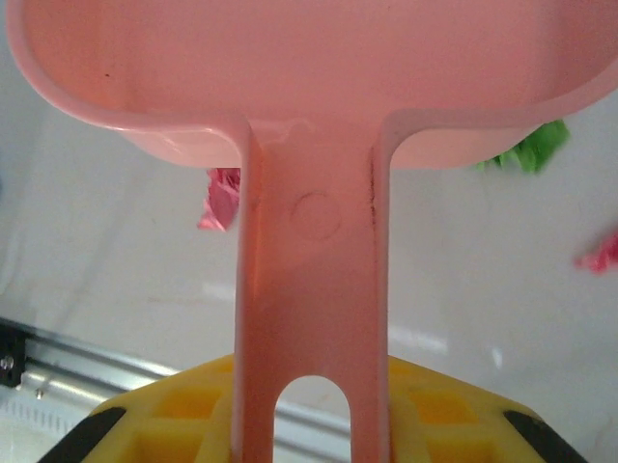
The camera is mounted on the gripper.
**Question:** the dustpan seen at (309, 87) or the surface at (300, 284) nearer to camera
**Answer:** the surface at (300, 284)

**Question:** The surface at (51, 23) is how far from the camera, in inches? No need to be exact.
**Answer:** about 3in

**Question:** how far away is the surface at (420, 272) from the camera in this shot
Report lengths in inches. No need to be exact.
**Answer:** about 12in

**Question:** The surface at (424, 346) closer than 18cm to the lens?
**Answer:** no

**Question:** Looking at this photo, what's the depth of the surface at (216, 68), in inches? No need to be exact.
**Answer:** about 5in

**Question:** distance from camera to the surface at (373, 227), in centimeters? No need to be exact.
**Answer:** about 6cm

